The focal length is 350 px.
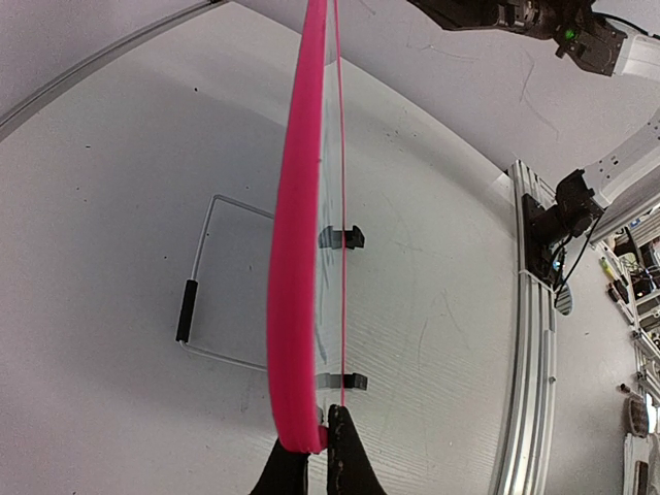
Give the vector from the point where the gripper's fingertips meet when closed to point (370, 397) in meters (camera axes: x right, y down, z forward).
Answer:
(0.048, 0.102, 0.227)

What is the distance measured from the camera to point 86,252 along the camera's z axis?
271 millimetres

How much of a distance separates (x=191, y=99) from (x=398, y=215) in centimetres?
31.5

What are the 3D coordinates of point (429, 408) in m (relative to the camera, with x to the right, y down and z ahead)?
(0.117, 0.181, 0.339)

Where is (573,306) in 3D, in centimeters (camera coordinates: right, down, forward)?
(48.4, 12.5, 54.6)

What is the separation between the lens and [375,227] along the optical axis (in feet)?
1.417

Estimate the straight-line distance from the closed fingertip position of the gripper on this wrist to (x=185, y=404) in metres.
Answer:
0.210

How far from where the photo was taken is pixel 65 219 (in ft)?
0.902

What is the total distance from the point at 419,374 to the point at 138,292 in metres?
0.296

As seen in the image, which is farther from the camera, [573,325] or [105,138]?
[573,325]

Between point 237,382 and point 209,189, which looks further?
point 209,189

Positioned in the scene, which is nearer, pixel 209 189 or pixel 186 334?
pixel 186 334

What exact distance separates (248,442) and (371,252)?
0.250 metres

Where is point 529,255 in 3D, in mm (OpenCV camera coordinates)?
(358, 23, 532)

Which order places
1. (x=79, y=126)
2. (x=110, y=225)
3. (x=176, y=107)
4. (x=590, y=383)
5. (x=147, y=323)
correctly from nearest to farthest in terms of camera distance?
(x=147, y=323) → (x=110, y=225) → (x=79, y=126) → (x=176, y=107) → (x=590, y=383)

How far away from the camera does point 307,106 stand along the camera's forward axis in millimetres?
66

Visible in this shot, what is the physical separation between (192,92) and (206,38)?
150mm

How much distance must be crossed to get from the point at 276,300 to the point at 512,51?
0.688 meters

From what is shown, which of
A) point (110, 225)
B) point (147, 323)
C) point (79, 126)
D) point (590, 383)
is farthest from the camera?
point (590, 383)

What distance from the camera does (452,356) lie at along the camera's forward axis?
1.264 ft

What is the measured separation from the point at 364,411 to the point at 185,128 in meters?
0.370

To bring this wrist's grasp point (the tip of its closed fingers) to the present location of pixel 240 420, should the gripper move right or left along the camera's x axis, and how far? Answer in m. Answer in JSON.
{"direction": "left", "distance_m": 0.068}

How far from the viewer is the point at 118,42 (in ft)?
1.389

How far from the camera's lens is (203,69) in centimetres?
44.7

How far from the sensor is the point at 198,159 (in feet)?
1.216

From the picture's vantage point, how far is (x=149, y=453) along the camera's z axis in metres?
0.220

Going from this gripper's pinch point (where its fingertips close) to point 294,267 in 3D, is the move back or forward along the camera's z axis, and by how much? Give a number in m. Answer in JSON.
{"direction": "back", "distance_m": 0.042}
